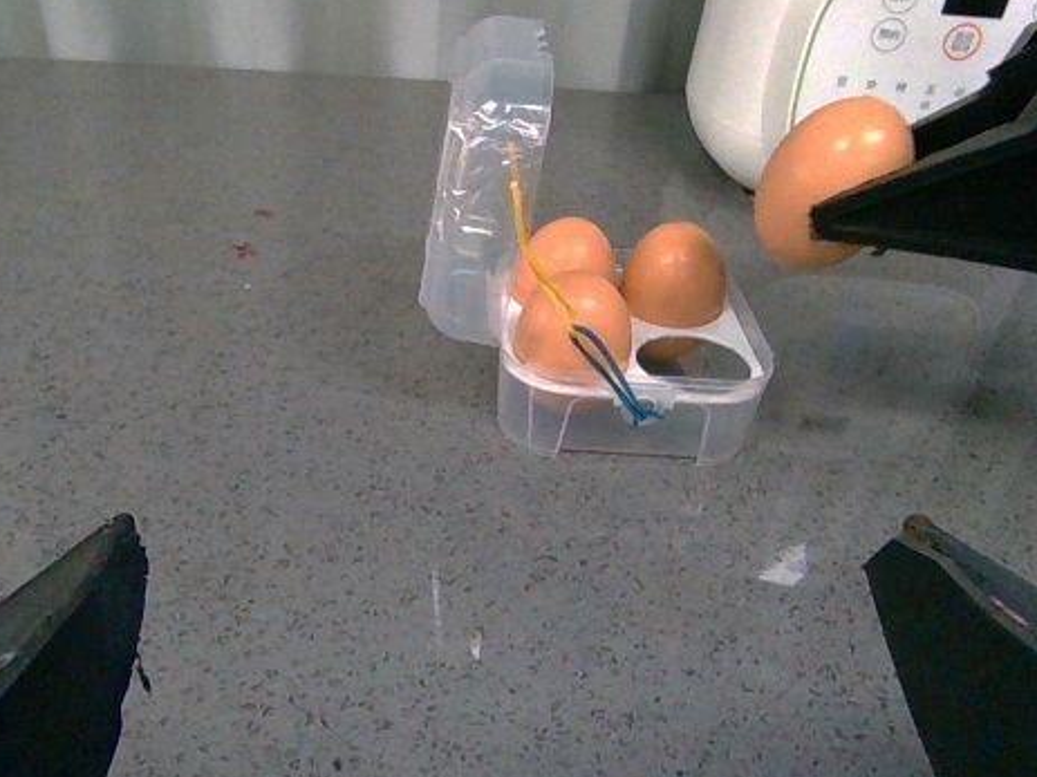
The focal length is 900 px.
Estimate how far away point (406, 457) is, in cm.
32.6
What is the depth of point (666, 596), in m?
0.276
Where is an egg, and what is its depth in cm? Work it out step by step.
Location: (856, 139)
Edge pixels: (780, 261), (876, 100)
Size in the image = sqrt((876 - 780)^2 + (261 - 100)^2) = 187 px
Physical size ≈ 5.6 cm
Distance = focal length * physical size / size in the image = 900 * 5.6 / 187 = 27.0 cm
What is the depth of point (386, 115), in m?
0.671
